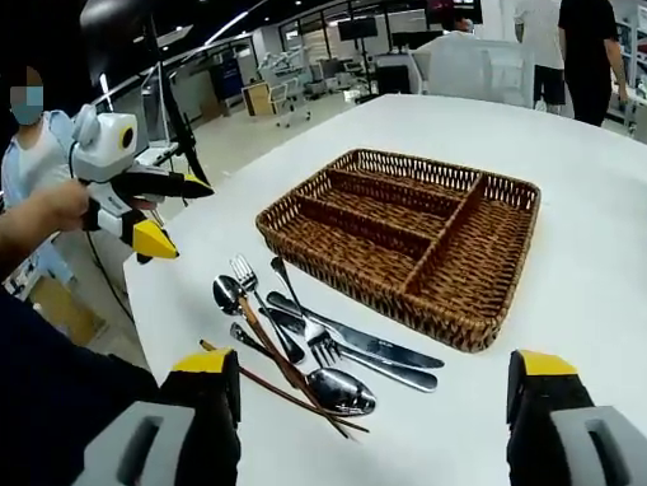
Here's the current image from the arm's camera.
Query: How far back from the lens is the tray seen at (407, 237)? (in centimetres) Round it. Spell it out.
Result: Thirty centimetres.
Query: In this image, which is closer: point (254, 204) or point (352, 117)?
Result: Point (254, 204).
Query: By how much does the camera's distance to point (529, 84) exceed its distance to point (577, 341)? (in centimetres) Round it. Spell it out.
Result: Forty-six centimetres.
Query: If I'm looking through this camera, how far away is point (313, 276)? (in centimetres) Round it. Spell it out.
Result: Thirty-five centimetres.
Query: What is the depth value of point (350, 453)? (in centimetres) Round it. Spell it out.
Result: Eighteen centimetres.
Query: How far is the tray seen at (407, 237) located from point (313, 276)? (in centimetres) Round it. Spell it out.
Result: Thirteen centimetres.
